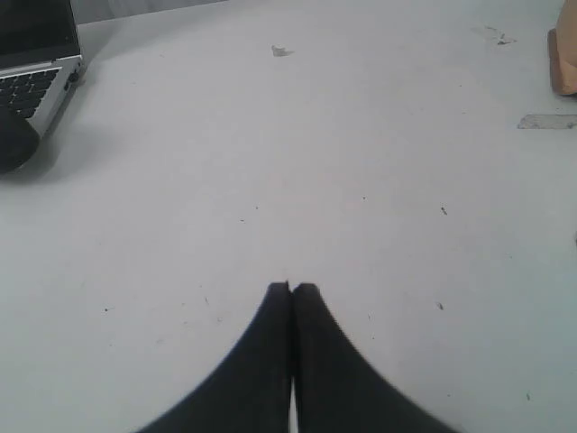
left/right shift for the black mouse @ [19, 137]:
Left 24.8 cm.
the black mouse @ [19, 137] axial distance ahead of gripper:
30.3 cm.
